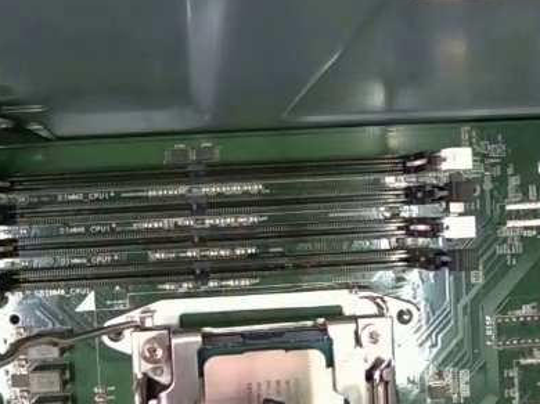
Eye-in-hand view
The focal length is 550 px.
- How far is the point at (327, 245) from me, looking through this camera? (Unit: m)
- 0.181 m.
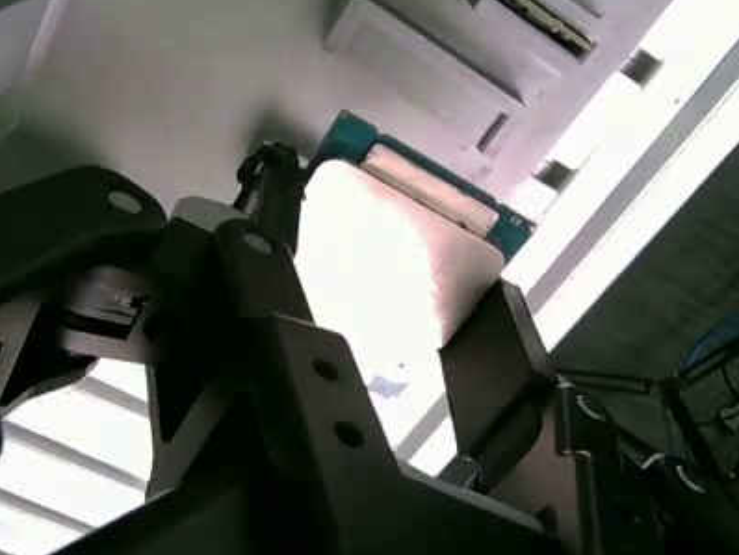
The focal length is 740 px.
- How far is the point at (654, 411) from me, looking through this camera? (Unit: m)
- 1.262 m.
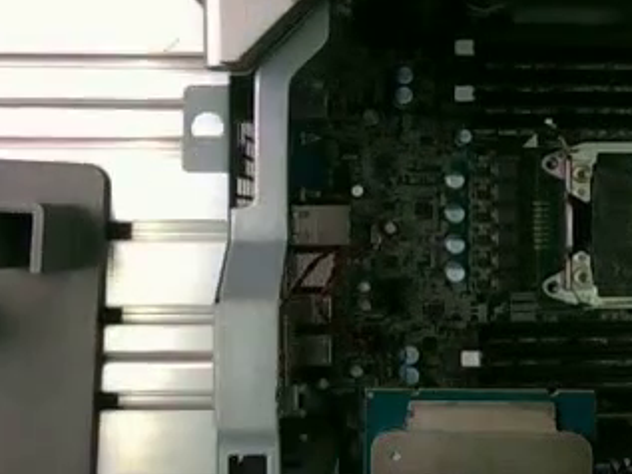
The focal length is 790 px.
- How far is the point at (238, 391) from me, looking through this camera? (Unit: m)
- 0.211 m.
